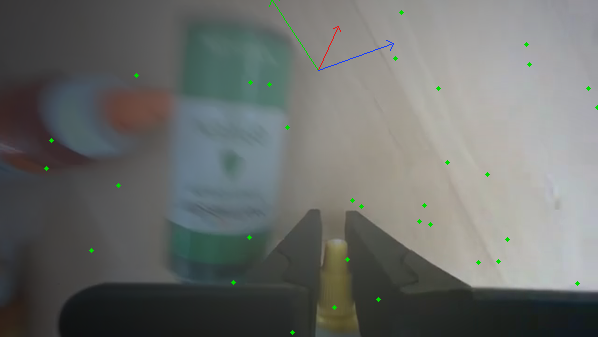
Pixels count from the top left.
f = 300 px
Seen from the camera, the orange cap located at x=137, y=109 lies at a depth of 99 millimeters.
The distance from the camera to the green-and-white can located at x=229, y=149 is 85 millimeters.
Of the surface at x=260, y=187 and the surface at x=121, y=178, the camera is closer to the surface at x=260, y=187.
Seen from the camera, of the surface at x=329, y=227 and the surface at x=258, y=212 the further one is the surface at x=329, y=227.
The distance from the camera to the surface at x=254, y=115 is 85 millimeters.
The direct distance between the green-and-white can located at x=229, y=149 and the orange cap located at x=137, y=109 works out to 39 millimeters.
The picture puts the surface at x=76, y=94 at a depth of 97 millimeters.
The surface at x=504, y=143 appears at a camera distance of 98 millimeters.
